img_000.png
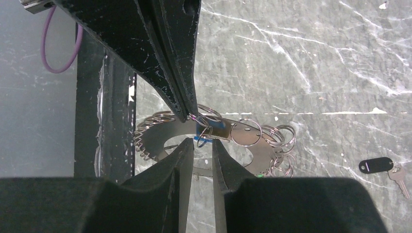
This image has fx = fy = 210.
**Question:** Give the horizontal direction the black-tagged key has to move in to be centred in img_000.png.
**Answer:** left

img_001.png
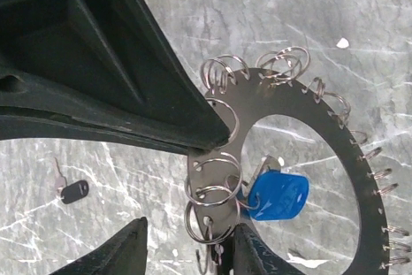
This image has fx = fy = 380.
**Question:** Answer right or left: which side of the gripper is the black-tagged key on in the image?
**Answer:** left

